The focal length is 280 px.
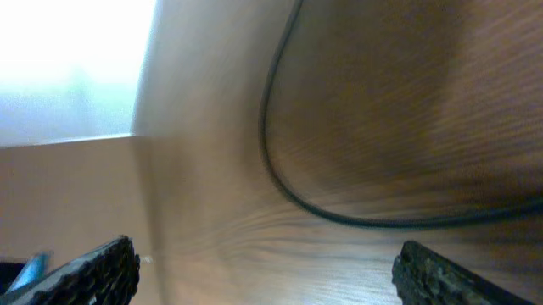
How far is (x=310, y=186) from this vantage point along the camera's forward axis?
178 millimetres

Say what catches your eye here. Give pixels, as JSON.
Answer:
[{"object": "cable", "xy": [275, 172]}]

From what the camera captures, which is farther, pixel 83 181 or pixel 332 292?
pixel 83 181

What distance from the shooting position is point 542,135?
8.3cm

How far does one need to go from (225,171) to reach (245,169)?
5.0cm

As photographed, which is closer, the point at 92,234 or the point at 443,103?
the point at 443,103

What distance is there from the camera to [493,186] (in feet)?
0.309

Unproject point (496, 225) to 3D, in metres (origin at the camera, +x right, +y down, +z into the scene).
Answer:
(0.079, 0.026, 0.095)

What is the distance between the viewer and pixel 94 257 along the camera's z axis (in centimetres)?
7.5

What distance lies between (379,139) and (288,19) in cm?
10.0

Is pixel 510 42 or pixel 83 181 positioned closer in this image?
pixel 510 42

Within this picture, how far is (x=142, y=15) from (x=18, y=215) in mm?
692

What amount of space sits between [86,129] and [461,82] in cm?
94.2

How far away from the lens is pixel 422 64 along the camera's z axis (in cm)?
11.0

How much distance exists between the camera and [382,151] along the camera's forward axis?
130mm

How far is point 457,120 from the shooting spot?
0.333ft

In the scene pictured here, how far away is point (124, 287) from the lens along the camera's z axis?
89 millimetres

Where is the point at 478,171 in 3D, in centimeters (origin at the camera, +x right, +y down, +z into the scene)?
(7.5, 0.7, 9.7)
